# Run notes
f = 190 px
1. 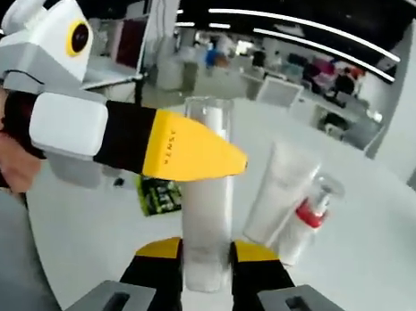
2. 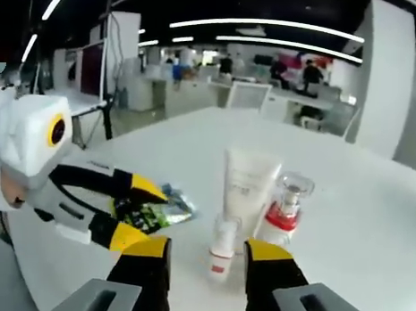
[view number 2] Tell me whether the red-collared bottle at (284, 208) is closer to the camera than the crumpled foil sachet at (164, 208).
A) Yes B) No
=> A) Yes
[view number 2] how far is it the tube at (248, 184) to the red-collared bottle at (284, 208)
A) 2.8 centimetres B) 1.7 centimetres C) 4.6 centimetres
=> C) 4.6 centimetres
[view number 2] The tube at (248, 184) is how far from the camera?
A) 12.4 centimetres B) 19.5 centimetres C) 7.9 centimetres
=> B) 19.5 centimetres
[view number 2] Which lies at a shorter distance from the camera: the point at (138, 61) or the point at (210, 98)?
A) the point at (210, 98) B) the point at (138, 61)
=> A) the point at (210, 98)
